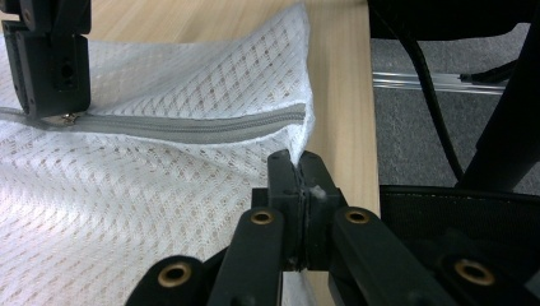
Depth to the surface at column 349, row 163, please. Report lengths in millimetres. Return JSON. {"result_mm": 132}
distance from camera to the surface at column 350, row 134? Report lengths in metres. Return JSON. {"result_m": 0.14}
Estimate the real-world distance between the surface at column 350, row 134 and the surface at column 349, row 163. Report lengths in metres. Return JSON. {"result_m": 0.02}
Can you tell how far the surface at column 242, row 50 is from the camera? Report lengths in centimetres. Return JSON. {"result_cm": 16}
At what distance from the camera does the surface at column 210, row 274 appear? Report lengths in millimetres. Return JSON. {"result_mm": 58}
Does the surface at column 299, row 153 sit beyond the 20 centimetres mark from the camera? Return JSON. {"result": false}
